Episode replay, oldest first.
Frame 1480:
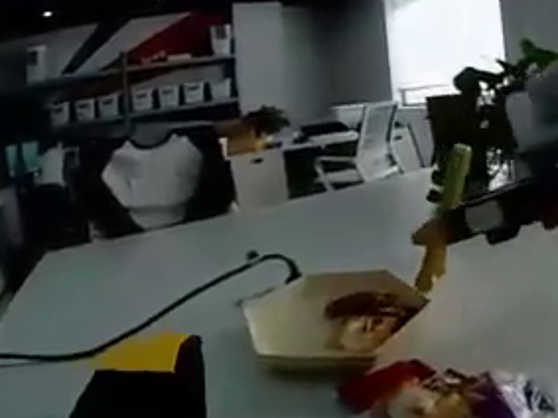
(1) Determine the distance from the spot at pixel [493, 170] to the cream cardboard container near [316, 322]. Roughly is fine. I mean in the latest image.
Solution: 79 centimetres
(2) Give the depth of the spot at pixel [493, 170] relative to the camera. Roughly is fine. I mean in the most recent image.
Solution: 101 centimetres
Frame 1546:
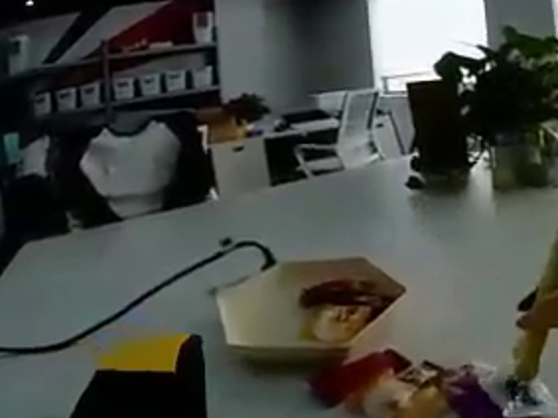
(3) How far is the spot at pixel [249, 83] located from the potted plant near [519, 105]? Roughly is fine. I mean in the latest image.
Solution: 442 centimetres
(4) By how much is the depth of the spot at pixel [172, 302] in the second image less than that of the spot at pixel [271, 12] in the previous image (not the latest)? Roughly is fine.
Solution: 431 centimetres
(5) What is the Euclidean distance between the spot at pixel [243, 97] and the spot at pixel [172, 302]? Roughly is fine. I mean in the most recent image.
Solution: 282 centimetres
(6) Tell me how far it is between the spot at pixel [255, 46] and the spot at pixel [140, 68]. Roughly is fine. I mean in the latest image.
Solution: 145 centimetres
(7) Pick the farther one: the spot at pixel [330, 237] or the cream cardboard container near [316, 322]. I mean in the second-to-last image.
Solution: the spot at pixel [330, 237]
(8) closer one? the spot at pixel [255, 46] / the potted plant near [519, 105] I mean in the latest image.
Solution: the potted plant near [519, 105]
